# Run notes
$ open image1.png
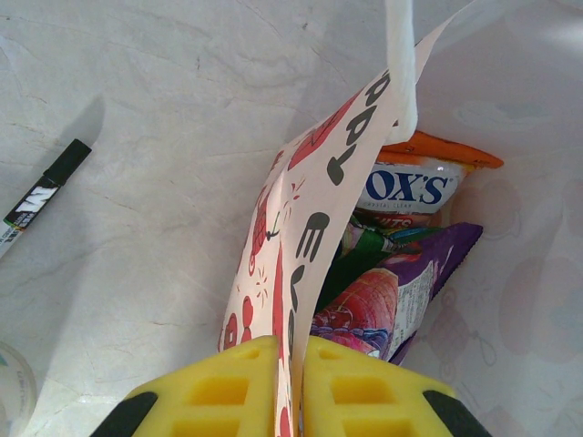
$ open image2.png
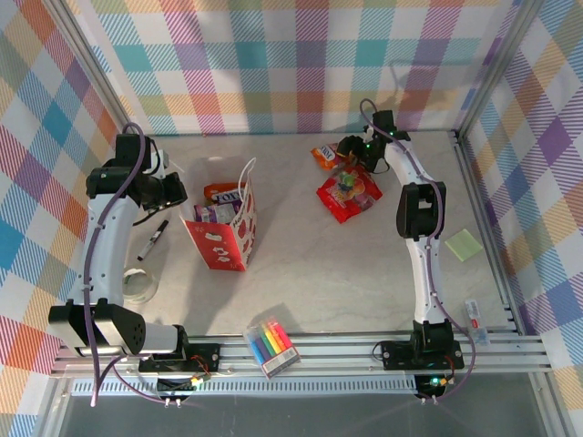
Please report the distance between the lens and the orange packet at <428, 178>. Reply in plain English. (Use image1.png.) 236 mm, roughly.
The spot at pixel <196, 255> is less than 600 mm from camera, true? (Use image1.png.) Yes
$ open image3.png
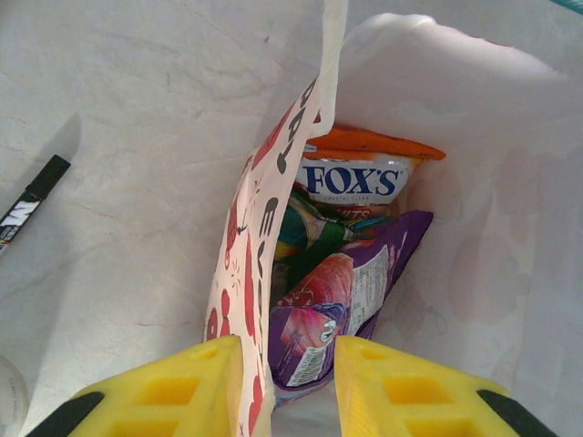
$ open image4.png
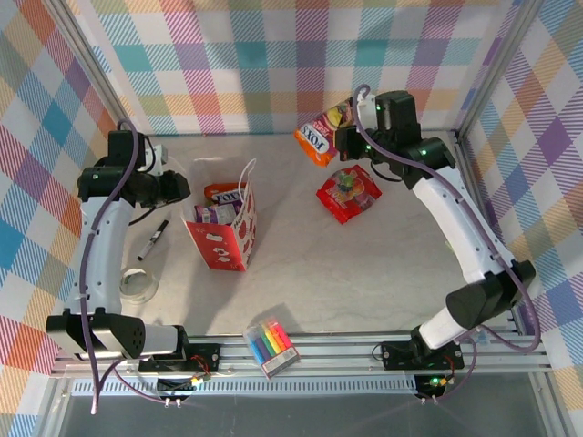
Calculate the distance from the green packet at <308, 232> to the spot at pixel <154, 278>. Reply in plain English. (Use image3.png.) It comes to 164 mm.
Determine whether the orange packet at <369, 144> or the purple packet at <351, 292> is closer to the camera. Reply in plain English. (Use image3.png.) the purple packet
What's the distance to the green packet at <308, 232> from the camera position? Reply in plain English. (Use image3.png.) I'd say 252 mm.
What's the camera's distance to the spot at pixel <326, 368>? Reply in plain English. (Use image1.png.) I'd say 71 mm.
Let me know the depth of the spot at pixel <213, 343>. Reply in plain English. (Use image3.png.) 83 mm, roughly.
